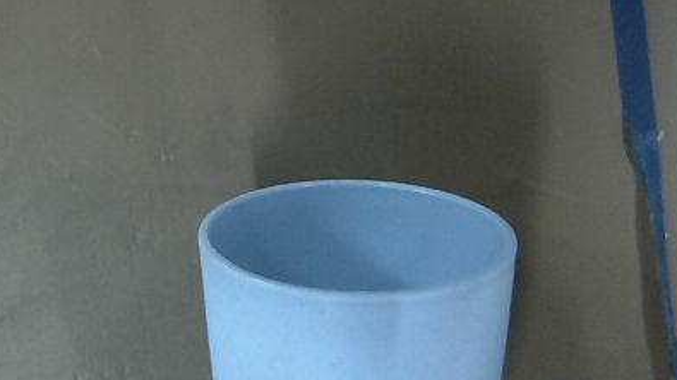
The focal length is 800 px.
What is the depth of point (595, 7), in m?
0.237
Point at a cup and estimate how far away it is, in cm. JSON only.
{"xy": [413, 303], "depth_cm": 16.8}
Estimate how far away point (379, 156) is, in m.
0.241
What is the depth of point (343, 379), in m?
0.173
